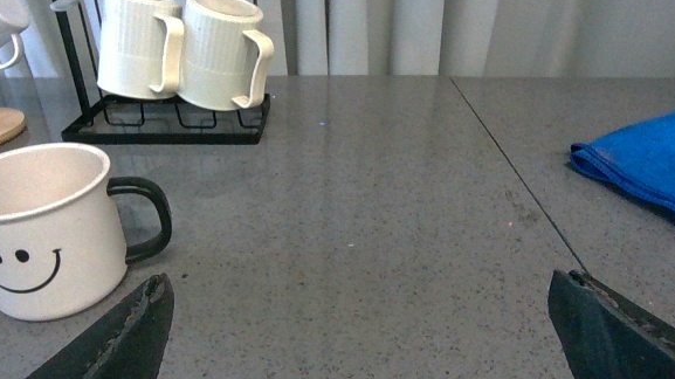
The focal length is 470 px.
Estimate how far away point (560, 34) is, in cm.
73.0
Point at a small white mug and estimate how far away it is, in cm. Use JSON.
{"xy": [143, 27], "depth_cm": 44.1}
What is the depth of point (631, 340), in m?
0.078
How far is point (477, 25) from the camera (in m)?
0.696
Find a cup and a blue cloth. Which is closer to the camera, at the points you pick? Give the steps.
Cup: at (32, 211), depth ~ 24.8 cm
Blue cloth: at (638, 158), depth ~ 42.4 cm
Comparison: 24.8 < 42.4
Closer to the camera: cup
